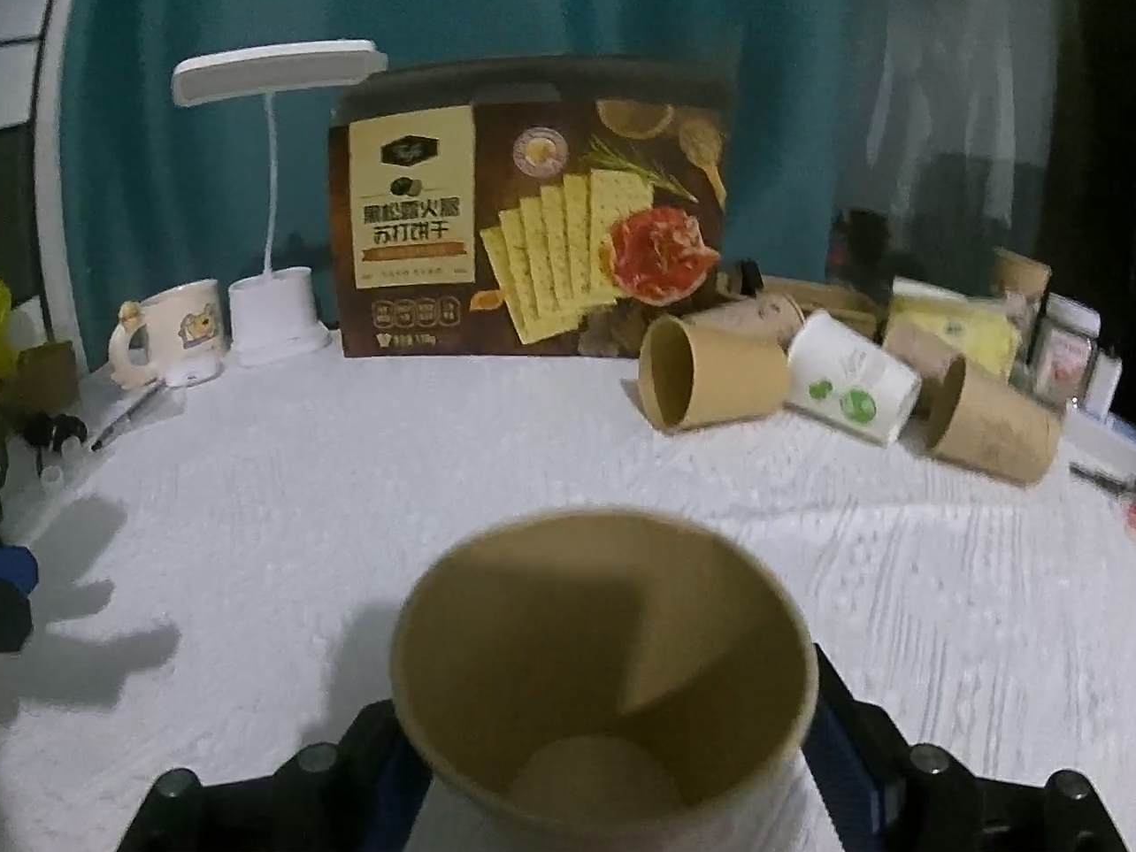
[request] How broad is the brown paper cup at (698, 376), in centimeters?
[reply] Approx. 6.0cm.
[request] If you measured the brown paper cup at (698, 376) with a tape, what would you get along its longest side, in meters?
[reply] Approx. 0.099m.
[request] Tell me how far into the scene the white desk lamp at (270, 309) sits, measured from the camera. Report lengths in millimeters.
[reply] Approx. 429mm.
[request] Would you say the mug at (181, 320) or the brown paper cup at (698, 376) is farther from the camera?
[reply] The mug.
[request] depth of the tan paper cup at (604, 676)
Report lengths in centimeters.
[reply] Approx. 13.7cm.
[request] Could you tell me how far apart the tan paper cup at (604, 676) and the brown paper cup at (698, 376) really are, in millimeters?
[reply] Approx. 204mm.
